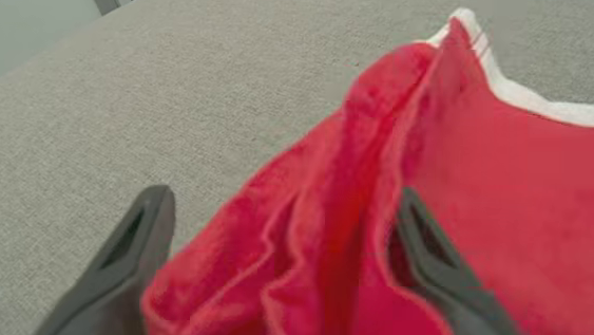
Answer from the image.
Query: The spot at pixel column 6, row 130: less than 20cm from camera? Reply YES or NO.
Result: NO
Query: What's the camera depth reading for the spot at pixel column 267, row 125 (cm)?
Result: ~29.1cm
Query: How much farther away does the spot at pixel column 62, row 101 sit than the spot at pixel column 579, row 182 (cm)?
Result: ~16.6cm
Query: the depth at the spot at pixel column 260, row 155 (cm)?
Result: ~27.1cm
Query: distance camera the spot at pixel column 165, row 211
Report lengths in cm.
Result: ~10.1cm
